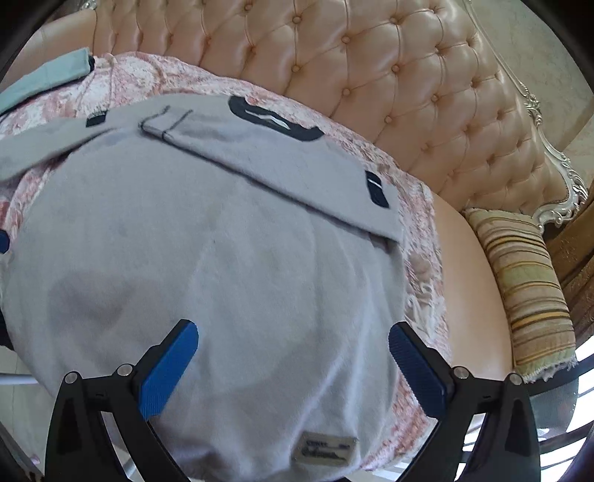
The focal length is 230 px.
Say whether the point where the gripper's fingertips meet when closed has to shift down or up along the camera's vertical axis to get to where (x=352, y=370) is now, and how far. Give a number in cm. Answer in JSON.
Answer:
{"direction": "down", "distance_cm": 4.3}

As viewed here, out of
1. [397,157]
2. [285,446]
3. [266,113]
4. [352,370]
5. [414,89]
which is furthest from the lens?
[397,157]

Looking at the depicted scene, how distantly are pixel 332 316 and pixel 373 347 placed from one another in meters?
0.04

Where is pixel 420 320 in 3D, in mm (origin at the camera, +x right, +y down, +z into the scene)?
(130, 67, 203)

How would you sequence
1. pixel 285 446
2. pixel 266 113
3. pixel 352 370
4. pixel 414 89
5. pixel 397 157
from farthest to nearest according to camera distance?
pixel 397 157, pixel 414 89, pixel 266 113, pixel 352 370, pixel 285 446

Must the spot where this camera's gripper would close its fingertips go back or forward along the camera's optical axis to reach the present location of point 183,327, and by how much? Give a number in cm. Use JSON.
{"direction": "back", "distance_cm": 4.0}

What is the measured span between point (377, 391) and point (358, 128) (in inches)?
22.92

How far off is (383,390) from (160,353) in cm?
16.0

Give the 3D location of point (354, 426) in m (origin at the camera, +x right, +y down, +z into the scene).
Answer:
(0.043, 0.122, 0.125)

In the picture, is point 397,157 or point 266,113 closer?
point 266,113

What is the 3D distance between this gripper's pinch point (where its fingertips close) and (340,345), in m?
0.04

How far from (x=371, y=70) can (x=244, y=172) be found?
0.48 meters

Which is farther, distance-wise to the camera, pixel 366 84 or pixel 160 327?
pixel 366 84

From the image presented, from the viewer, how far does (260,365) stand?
4.64 inches

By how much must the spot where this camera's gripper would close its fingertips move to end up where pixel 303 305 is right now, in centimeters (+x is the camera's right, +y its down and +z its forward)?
(0.5, -0.4, 1.7)

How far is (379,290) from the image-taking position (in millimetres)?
183

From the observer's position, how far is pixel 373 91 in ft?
1.42

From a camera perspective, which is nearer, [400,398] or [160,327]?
[160,327]

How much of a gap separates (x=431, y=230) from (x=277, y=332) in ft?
1.18

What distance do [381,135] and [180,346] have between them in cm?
62.8

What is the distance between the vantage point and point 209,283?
0.13m

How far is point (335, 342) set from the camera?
14.2cm

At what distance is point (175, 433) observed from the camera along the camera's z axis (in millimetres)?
80

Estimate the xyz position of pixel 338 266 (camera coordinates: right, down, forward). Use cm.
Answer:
(3.4, 0.8, 17.3)

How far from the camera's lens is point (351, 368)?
0.462 ft

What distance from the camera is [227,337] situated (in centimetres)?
11.8

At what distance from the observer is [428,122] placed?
1.477 feet
